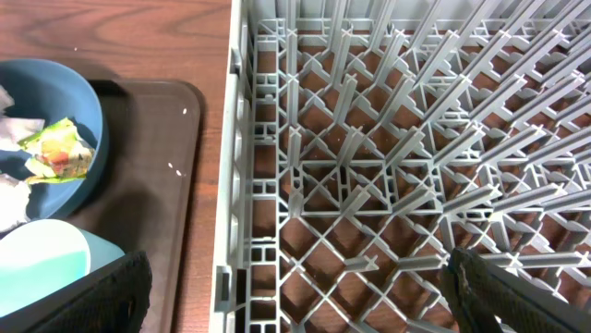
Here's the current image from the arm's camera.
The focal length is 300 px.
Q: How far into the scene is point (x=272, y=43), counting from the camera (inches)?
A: 15 in
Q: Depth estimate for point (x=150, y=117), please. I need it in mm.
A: 355 mm
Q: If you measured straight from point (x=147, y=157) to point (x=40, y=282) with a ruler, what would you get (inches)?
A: 6 in
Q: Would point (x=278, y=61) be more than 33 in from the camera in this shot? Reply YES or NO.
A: NO
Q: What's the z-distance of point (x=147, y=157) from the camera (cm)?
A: 34 cm
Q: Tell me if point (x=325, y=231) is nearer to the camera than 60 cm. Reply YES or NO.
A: YES
